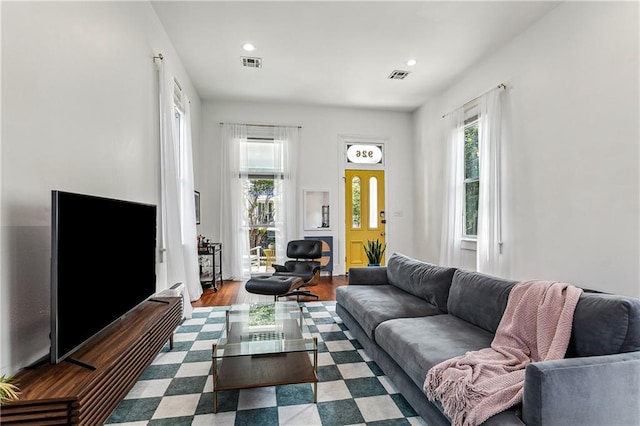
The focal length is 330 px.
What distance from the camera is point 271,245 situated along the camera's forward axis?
590 cm

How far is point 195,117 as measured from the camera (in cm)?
518

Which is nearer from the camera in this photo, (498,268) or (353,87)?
(498,268)

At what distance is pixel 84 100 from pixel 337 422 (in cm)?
242

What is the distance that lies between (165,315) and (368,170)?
4.74m

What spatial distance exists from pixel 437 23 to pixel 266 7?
1808 millimetres

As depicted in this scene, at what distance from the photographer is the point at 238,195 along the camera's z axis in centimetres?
572

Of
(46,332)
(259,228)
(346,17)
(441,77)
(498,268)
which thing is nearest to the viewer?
(46,332)

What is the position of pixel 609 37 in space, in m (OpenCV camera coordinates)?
(2.43, -1.47, 2.73)

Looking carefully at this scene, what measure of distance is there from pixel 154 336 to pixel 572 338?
2.34 metres

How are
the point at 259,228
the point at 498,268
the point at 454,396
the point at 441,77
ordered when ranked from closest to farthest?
the point at 454,396 → the point at 498,268 → the point at 441,77 → the point at 259,228

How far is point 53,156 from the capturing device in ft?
5.61

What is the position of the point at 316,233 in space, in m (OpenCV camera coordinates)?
(-0.07, 0.38, 6.07)

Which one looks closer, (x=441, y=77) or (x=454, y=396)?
(x=454, y=396)

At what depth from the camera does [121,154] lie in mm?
2533

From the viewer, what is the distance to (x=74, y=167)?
6.28ft

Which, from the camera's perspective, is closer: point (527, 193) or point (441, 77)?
point (527, 193)

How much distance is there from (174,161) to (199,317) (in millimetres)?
1724

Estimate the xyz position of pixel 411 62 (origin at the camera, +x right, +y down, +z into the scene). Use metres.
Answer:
(1.22, -2.01, 4.36)

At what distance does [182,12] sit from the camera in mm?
3252

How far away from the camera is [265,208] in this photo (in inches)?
231

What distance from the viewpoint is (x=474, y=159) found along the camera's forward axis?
15.3 feet

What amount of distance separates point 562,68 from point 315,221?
4.11 meters
